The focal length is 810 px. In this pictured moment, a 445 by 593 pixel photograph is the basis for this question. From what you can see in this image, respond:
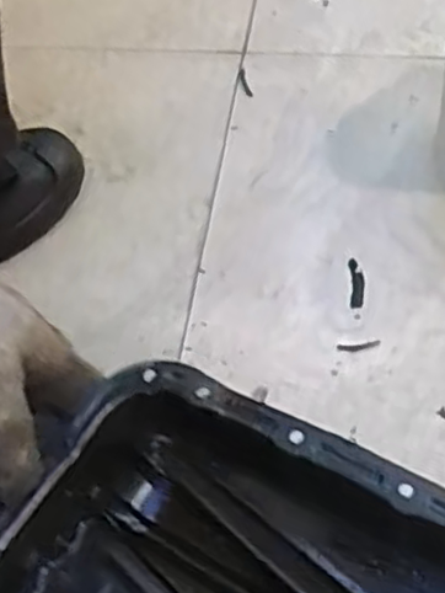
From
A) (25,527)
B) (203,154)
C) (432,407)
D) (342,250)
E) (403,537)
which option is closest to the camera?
(403,537)

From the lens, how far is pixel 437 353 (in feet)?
1.773

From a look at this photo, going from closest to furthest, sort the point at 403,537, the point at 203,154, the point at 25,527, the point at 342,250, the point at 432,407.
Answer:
the point at 403,537
the point at 25,527
the point at 432,407
the point at 342,250
the point at 203,154

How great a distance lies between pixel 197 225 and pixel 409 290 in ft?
0.544

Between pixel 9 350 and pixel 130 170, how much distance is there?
26.7 centimetres

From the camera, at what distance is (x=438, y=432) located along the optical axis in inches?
20.31

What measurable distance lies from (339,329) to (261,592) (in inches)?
7.45

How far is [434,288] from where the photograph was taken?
0.563m

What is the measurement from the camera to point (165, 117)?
66.6 cm

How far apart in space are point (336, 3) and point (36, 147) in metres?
0.298

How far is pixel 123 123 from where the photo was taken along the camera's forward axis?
667 millimetres

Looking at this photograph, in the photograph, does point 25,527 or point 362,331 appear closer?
point 25,527

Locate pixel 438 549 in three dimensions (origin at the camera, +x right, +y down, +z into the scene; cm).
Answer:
(9.7, 11.2, 37.1)

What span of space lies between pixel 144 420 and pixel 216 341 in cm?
12.5

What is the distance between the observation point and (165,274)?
1.958 ft

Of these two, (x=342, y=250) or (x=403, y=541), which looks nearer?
(x=403, y=541)

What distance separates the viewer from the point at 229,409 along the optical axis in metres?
0.431

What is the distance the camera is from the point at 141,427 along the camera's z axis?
1.483 ft

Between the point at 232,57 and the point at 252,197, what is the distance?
14.7cm

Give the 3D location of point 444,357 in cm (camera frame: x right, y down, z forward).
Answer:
(14.8, 4.0, 53.8)

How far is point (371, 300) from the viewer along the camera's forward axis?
1.854 feet

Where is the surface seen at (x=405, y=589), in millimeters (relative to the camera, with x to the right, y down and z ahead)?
(85, 134, 387)
